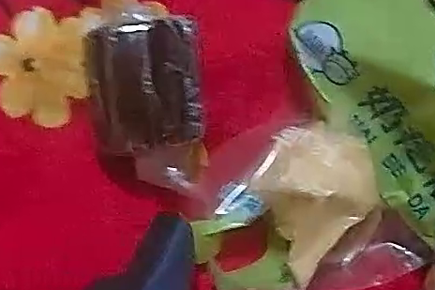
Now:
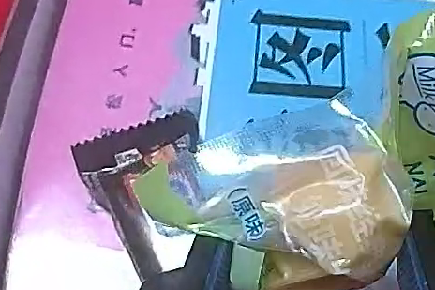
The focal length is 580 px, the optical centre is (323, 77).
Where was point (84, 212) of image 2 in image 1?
out of view
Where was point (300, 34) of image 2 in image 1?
out of view
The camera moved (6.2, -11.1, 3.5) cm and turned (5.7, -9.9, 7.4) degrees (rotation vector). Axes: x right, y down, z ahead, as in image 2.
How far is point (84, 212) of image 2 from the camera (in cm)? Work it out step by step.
Same point in image 1: out of view, so can't triangulate
Depth by eye ~ 16.6 cm
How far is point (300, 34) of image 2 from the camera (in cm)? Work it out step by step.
Same point in image 1: out of view, so can't triangulate
Depth by eye ~ 22.0 cm
